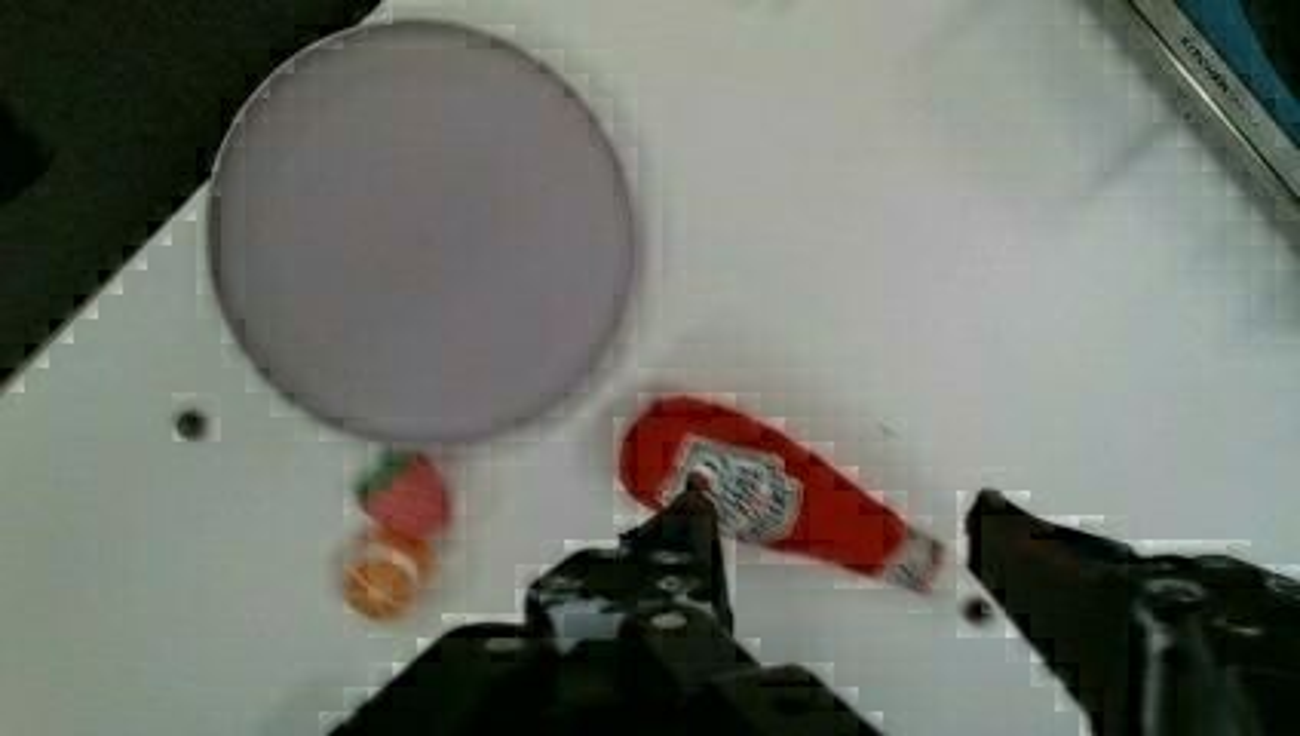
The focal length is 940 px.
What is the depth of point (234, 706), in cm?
53.2
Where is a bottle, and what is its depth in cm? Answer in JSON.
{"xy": [777, 495], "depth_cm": 51.8}
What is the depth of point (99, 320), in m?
0.536
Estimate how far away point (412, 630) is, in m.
0.540
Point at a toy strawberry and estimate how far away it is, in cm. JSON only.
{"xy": [406, 495], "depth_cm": 53.2}
